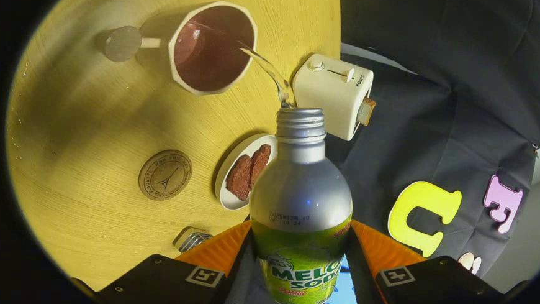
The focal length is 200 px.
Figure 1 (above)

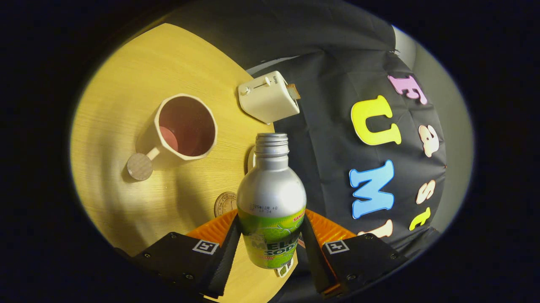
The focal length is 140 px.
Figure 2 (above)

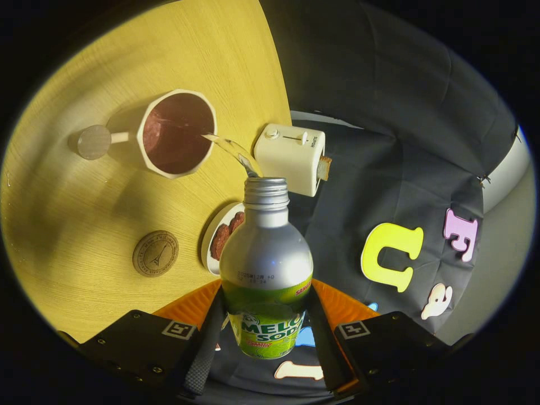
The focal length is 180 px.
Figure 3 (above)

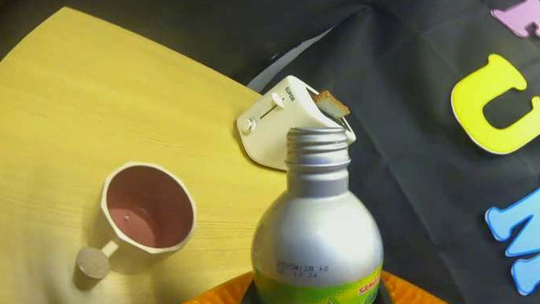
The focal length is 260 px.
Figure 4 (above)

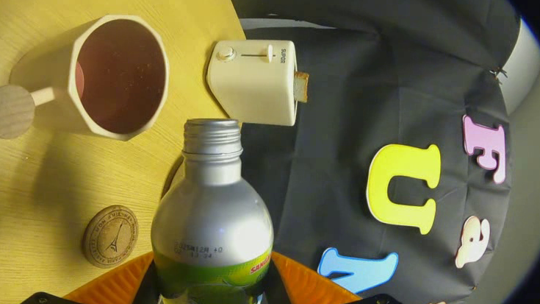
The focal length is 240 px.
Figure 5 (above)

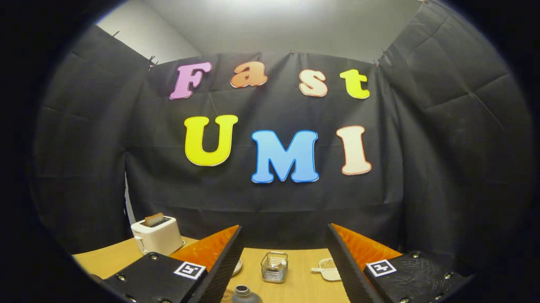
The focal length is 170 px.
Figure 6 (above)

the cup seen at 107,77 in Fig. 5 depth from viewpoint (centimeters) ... 14
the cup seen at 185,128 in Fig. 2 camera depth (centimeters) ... 17
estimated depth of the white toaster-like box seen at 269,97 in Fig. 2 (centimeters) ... 36
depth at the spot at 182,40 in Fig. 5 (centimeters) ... 31
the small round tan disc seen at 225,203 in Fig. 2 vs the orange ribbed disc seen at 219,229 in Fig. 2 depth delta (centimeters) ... 16
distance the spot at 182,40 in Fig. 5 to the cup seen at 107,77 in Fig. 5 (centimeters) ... 21
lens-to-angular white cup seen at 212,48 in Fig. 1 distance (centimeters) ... 17
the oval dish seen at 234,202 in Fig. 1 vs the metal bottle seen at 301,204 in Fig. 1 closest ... metal bottle
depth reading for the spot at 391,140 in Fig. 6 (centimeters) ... 76
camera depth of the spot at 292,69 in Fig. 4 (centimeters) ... 94
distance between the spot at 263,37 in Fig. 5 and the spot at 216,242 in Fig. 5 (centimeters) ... 90
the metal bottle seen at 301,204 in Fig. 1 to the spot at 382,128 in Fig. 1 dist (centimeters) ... 70
